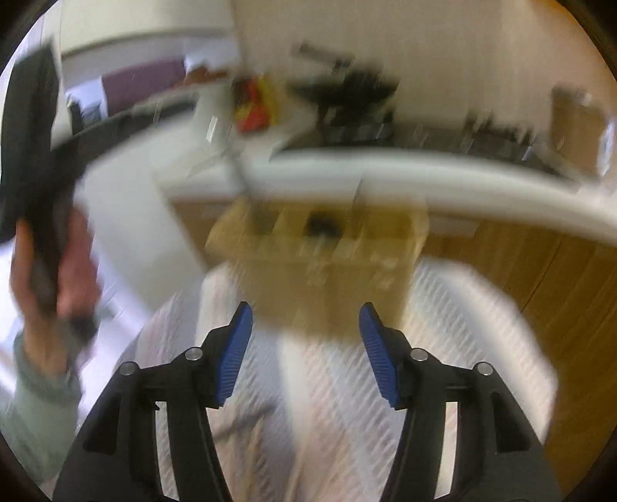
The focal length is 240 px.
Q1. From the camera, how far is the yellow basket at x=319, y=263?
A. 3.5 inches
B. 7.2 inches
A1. B. 7.2 inches

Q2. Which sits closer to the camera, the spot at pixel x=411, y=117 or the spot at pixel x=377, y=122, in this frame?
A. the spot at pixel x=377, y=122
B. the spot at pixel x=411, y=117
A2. A. the spot at pixel x=377, y=122

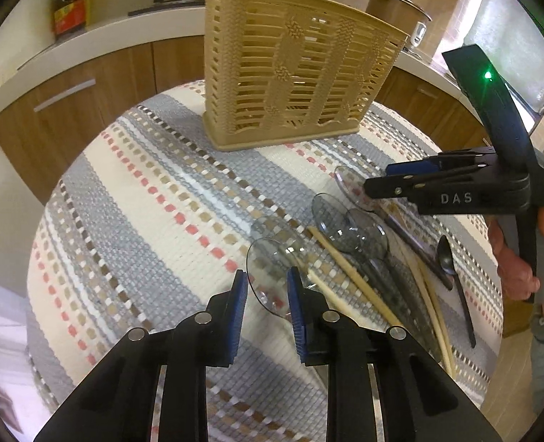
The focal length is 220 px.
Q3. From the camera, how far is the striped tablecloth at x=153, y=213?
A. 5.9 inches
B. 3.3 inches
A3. A. 5.9 inches

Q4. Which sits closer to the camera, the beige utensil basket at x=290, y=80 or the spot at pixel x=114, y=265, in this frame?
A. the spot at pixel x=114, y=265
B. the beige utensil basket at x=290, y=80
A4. A. the spot at pixel x=114, y=265

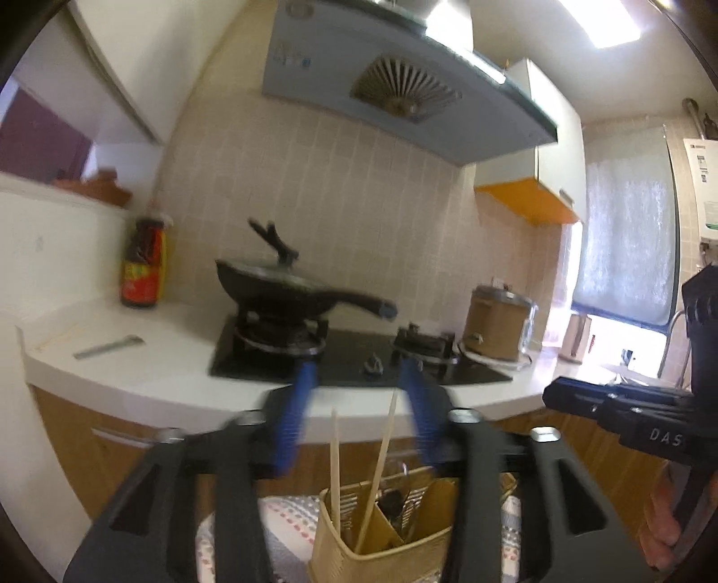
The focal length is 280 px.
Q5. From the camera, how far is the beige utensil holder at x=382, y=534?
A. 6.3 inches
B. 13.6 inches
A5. A. 6.3 inches

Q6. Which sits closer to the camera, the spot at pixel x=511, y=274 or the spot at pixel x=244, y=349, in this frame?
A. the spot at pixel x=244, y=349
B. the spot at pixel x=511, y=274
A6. A. the spot at pixel x=244, y=349

